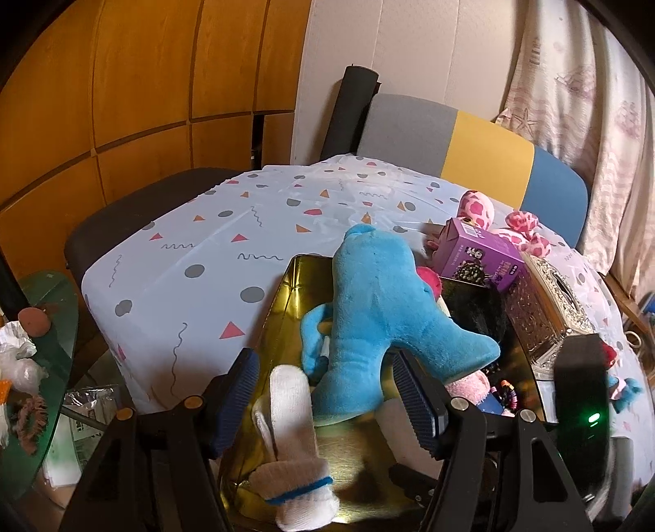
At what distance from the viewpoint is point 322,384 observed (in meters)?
0.178

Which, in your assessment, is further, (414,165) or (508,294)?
(414,165)

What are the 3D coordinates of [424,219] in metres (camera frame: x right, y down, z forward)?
(0.224, -0.150, 0.523)

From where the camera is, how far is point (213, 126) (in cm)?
76.8

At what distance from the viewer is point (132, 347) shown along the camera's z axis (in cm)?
22.1

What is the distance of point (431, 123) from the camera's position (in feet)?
2.631

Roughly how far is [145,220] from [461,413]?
581mm

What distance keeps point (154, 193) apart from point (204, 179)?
15.2 cm

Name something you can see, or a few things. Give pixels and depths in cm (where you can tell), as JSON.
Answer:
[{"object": "blue plush toy", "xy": [377, 311], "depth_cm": 19.3}, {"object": "worktop", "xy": [184, 262], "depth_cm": 33.4}, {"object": "pink spotted plush", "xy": [479, 209], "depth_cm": 35.4}, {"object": "gold tray", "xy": [287, 295]}, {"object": "ornate silver box", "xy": [545, 311]}]

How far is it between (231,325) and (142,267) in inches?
7.84

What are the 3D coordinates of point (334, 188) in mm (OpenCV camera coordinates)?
(23, -240, 585)

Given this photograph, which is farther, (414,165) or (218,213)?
(414,165)

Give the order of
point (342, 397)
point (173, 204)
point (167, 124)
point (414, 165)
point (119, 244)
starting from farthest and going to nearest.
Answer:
point (414, 165) → point (167, 124) → point (173, 204) → point (119, 244) → point (342, 397)

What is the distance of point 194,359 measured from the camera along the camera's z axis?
0.222 metres

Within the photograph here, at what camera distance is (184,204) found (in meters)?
0.485

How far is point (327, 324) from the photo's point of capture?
22.9 cm

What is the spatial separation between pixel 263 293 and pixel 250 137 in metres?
1.022

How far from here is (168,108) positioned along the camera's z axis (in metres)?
0.544
